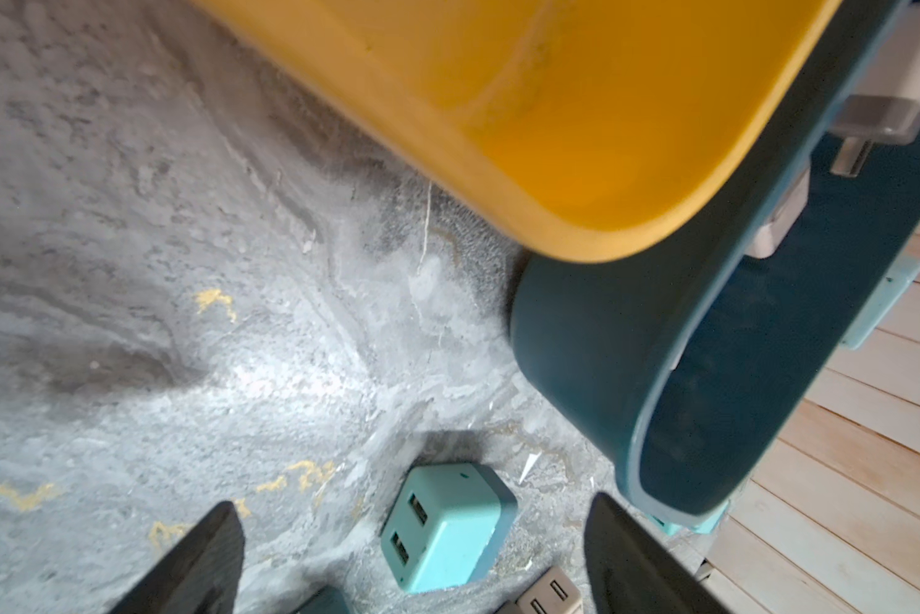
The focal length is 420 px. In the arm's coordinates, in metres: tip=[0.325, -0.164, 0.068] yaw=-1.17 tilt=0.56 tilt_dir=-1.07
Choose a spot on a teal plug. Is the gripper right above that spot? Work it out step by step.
Teal plug: at (448, 534)
Spot straight below the gripper: (328, 385)
Gap right in the picture ≈ 0.032 m
Gap up in the picture ≈ -0.063 m
Picture right, in the arm's axes = (cos(yaw), sin(yaw)) = (cos(-1.17), sin(-1.17)) = (0.390, -0.921)
Picture up, in the arm's axes = (-sin(yaw), cos(yaw)) = (0.921, 0.390)
Move = gap right × picture right + gap up × picture up = 0.032 × (0.390, -0.921) + (-0.063) × (0.921, 0.390) = (-0.046, -0.054) m
Target = tip + move = (0.325, -0.164) + (-0.046, -0.054) = (0.279, -0.218) m
Length of the move = √((-0.046)² + (-0.054)²) = 0.071 m
Lined up (within 0.02 m)? 0.071 ≥ 0.02, so no
